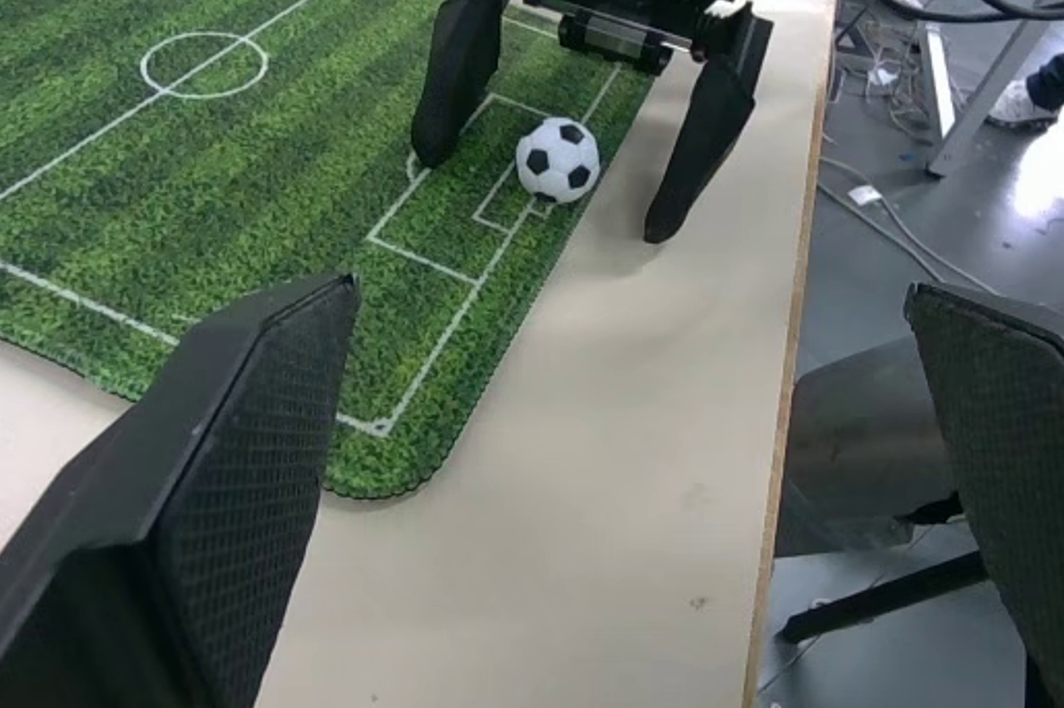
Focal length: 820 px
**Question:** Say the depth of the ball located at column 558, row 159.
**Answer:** 21.2 cm

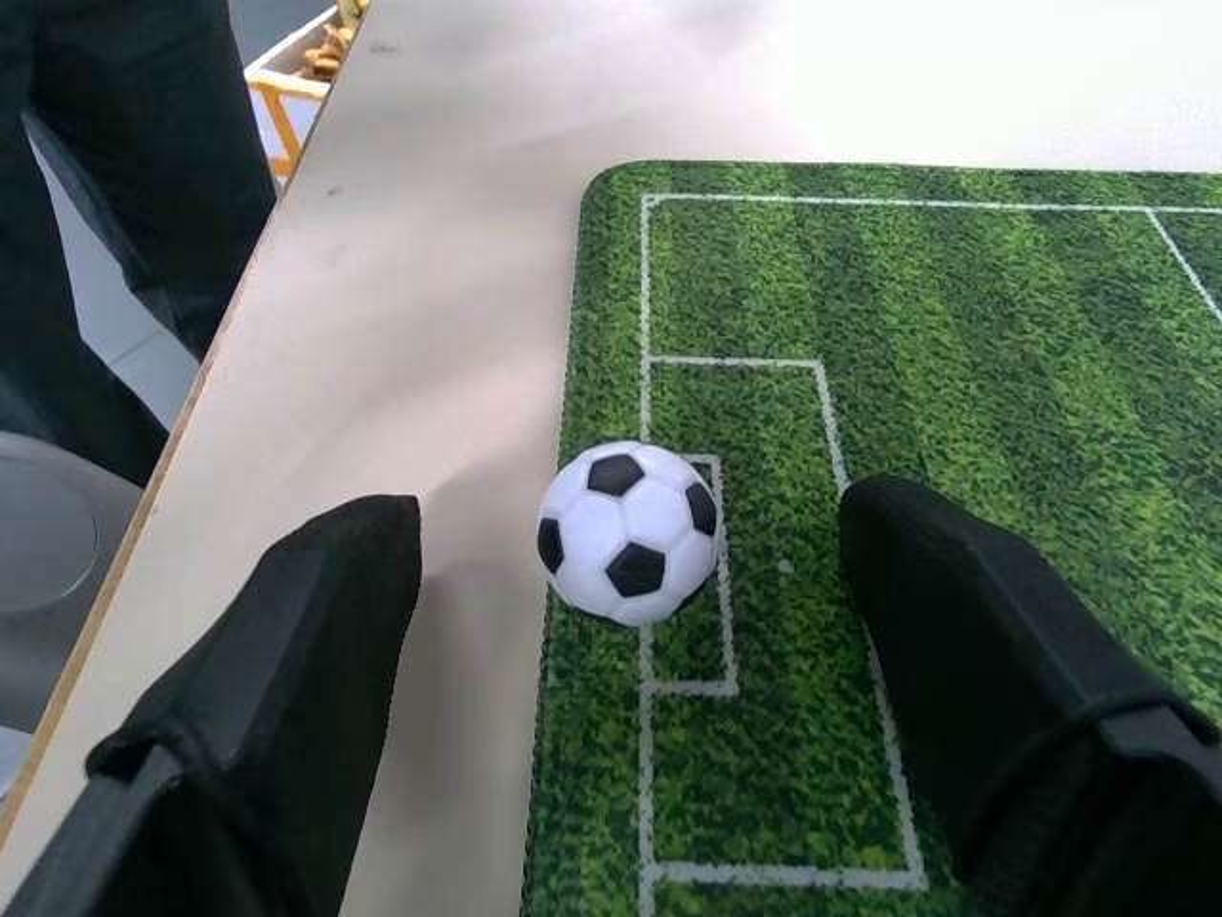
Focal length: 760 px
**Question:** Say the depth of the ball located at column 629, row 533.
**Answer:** 8.6 cm

